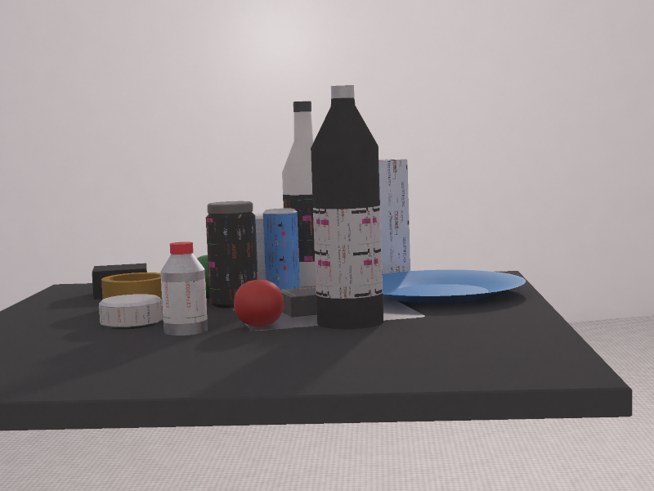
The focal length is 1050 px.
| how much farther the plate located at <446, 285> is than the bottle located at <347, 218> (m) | 0.32 |
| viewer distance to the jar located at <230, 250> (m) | 1.52 |
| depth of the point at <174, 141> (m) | 5.08 |
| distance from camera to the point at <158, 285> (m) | 1.53 |
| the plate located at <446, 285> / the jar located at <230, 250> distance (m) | 0.36 |
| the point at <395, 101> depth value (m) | 5.29 |
